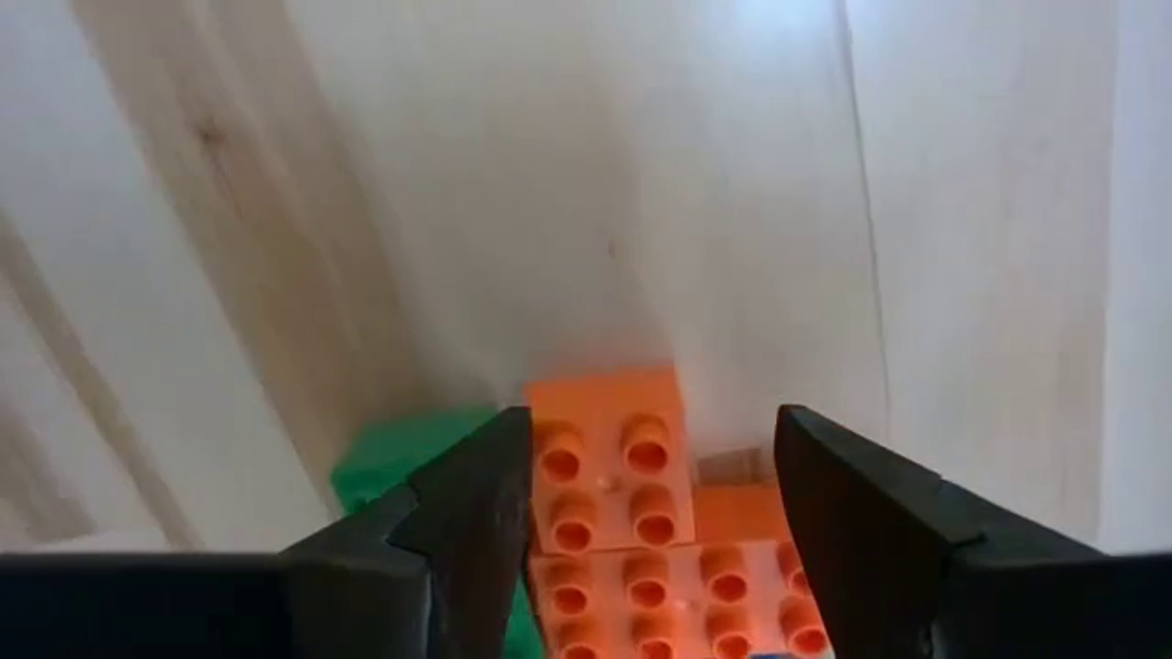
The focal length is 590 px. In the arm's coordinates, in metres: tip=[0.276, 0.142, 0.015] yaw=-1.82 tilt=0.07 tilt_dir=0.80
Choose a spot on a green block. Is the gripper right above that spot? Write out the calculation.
Green block: pixel (389, 453)
Where the gripper would land: (649, 432)
Error right in the picture ≈ -0.053 m
Error up in the picture ≈ -0.008 m
Picture right, in the arm's axes = (cos(yaw), sin(yaw)) = (cos(-1.82), sin(-1.82)) = (-0.247, -0.969)
Picture up, in the arm's axes = (-sin(yaw), cos(yaw)) = (0.969, -0.247)
Move = error right × picture right + error up × picture up = -0.053 × (-0.247, -0.969) + (-0.008) × (0.969, -0.247) = (0.005, 0.053) m
Goal = tip + move = (0.276, 0.142) + (0.005, 0.053) = (0.281, 0.195) m
Distance to move = √(0.005² + 0.053²) = 0.053 m
Lined up (within 0.02 m)? 0.053 ≥ 0.02, so no
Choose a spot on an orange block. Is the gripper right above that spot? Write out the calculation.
Orange block: pixel (608, 460)
Where the gripper would land: (649, 432)
Error right in the picture ≈ -0.007 m
Error up in the picture ≈ -0.006 m
Picture right, in the arm's axes = (cos(yaw), sin(yaw)) = (cos(-1.82), sin(-1.82)) = (-0.247, -0.969)
Picture up, in the arm's axes = (-sin(yaw), cos(yaw)) = (0.969, -0.247)
Move = error right × picture right + error up × picture up = -0.007 × (-0.247, -0.969) + (-0.006) × (0.969, -0.247) = (-0.004, 0.008) m
Goal = tip + move = (0.276, 0.142) + (-0.004, 0.008) = (0.272, 0.150) m
Distance to move = √((-0.004)² + 0.008²) = 0.009 m
Lined up (within 0.02 m)? 0.009 < 0.02, so yes
